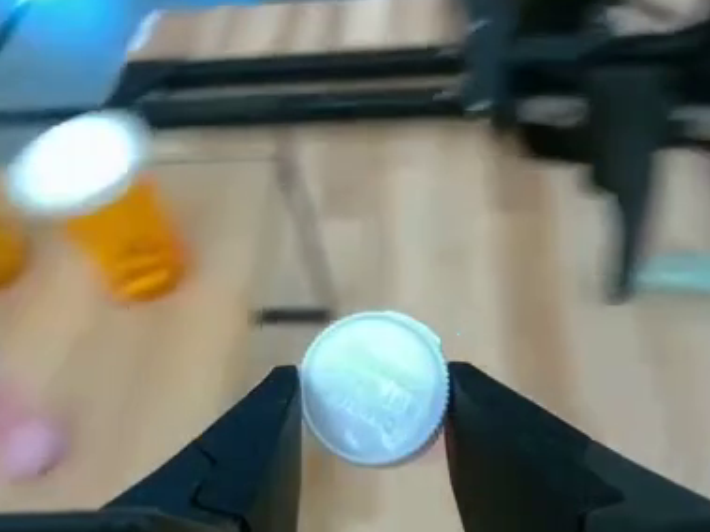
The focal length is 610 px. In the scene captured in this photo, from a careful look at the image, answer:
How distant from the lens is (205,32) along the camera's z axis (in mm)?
620

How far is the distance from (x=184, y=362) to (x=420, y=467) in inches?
6.72

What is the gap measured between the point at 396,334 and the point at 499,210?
363mm

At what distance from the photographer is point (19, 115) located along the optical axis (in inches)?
73.84

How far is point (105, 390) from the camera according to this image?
0.741 feet

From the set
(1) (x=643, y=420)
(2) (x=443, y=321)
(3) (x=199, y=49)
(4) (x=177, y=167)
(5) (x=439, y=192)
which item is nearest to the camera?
(4) (x=177, y=167)

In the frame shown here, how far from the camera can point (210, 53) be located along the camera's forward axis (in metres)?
0.599

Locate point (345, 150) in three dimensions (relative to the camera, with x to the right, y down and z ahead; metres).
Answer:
(-0.008, -0.093, 0.498)

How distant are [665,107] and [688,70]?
0.023 m

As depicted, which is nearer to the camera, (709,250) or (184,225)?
(184,225)

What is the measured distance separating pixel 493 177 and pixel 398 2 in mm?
249

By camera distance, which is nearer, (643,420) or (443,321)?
(643,420)

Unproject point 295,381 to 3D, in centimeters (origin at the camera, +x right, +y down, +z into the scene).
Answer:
(-1.0, 1.9, 9.6)

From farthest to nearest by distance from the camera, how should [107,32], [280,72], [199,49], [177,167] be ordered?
[107,32] → [199,49] → [280,72] → [177,167]

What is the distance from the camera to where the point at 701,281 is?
39.3 centimetres

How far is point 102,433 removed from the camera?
0.706ft

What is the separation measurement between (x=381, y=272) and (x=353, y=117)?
0.160 m

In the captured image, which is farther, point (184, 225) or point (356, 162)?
point (356, 162)

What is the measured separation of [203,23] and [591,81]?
51.2 cm

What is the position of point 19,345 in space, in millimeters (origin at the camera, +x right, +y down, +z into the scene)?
(-139, 33, 241)

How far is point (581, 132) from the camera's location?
0.847 feet

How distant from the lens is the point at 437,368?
0.097 m

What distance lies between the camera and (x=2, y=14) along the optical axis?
2318mm
